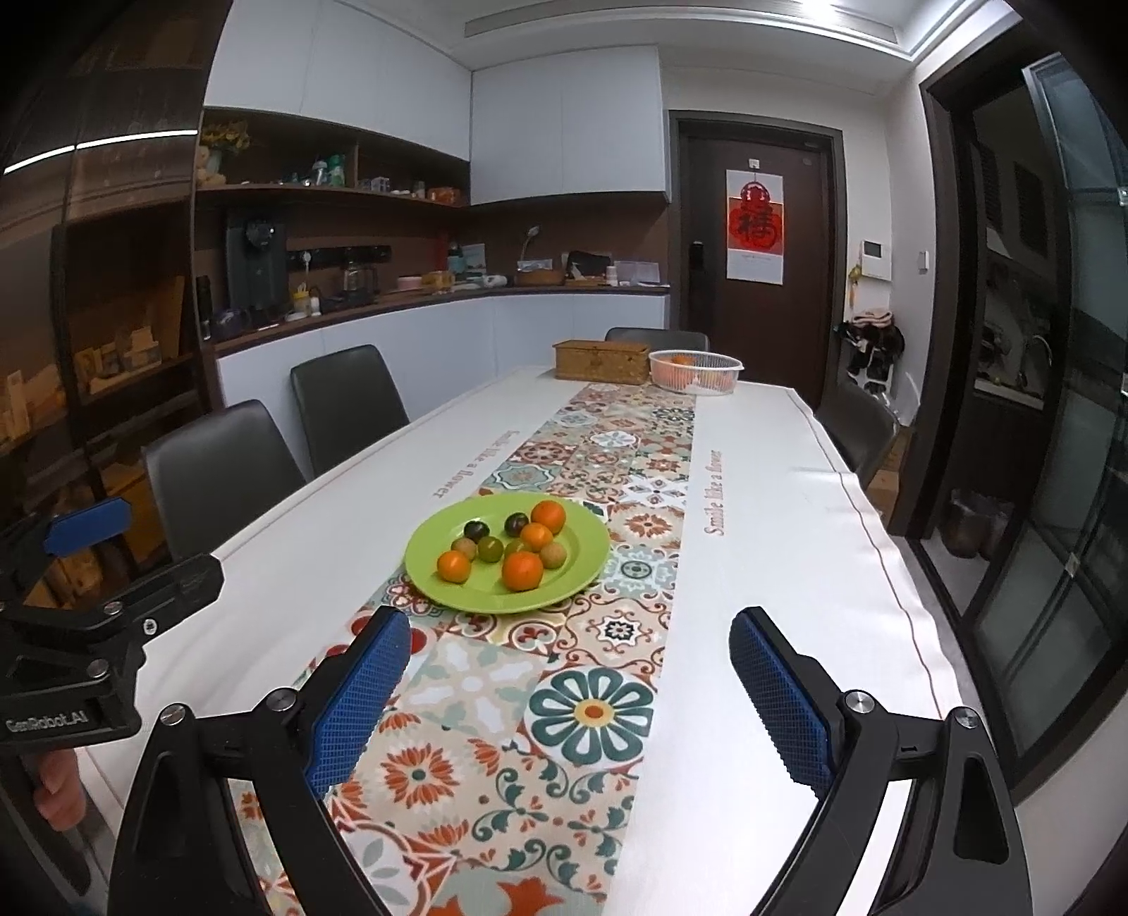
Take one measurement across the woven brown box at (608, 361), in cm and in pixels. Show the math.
Real size ≈ 25.8 cm
Opposite edges: (555, 359), (648, 363)
Apparent size = √((648 − 555)² + (363 − 359)²) = 93 px
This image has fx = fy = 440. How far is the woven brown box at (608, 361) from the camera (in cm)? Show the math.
Depth = focal length × real size / apparent size = 440 × 25.8 / 93 = 122.1 cm
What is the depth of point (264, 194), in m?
0.934
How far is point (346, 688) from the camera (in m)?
0.075
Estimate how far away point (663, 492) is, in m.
0.598
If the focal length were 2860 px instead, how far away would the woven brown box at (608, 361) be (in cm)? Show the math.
Depth = focal length × real size / apparent size = 2860 × 25.8 / 93 = 793.4 cm
